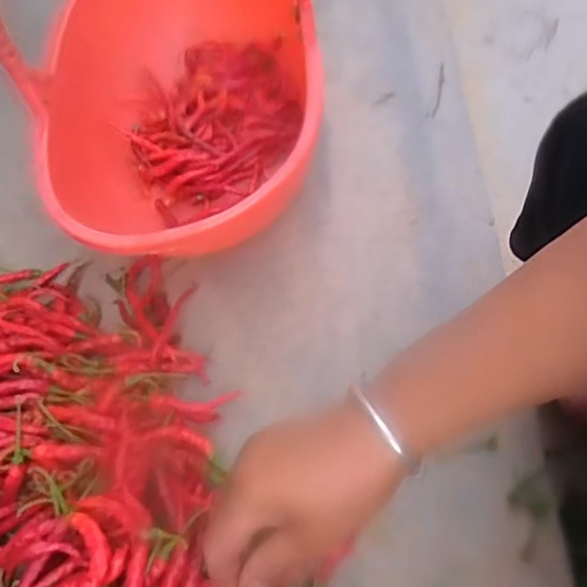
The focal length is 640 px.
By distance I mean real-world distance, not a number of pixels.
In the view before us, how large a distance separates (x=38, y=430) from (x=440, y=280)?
17.08 inches

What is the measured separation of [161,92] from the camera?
97.0 centimetres

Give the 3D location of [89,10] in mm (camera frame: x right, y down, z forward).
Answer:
(-280, -395, 905)

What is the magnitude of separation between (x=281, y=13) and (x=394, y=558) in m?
0.717

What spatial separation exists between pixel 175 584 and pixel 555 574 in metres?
0.317

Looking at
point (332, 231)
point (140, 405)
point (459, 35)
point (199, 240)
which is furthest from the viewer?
point (459, 35)

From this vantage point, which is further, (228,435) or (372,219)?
(372,219)

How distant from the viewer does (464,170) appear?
782 mm

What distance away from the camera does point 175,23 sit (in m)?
0.926

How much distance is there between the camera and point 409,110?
0.870 metres

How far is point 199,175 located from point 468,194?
335 millimetres

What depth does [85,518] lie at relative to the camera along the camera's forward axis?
59.4 centimetres

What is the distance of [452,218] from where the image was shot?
74.3cm

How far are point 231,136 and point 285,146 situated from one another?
7.3cm

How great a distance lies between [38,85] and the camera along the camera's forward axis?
79.4 centimetres

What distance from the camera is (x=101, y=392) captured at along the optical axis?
71.1cm

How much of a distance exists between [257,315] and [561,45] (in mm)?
724

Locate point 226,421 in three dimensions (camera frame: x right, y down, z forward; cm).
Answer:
(-6.3, 12.5, 67.1)

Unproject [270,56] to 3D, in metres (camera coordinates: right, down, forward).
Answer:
(-0.032, -0.346, 0.919)

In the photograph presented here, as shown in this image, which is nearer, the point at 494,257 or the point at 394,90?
the point at 494,257

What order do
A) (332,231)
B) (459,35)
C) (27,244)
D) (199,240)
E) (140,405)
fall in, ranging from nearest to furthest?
(199,240) → (140,405) → (332,231) → (27,244) → (459,35)

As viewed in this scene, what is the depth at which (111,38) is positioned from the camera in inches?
36.59

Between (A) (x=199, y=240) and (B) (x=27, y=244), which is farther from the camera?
(B) (x=27, y=244)
